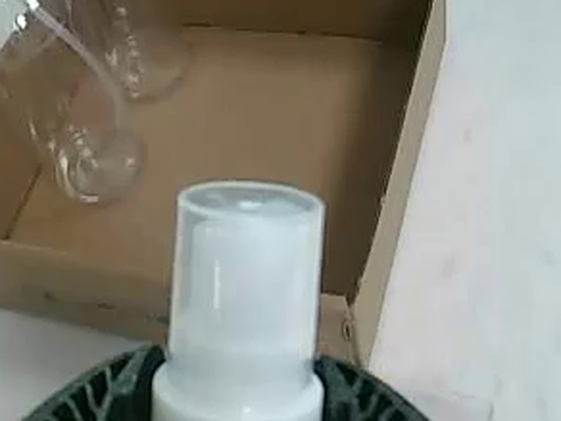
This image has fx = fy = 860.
- closer to camera: the point at (435,329) or the point at (358,156)?
- the point at (435,329)
- closer to camera: the point at (216,291) or the point at (412,173)?
- the point at (216,291)
- What distance separates the point at (362,135) from the camera, in cm? Roughly is fine.
- 34 centimeters
- Give me the range from the camera to the point at (316,68). Report lengths in cm. Roughly is fine.
- 36 centimeters
- Looking at this photo, what's the depth of the point at (18,327), in cm? Roughly is fine.
- 31 centimeters
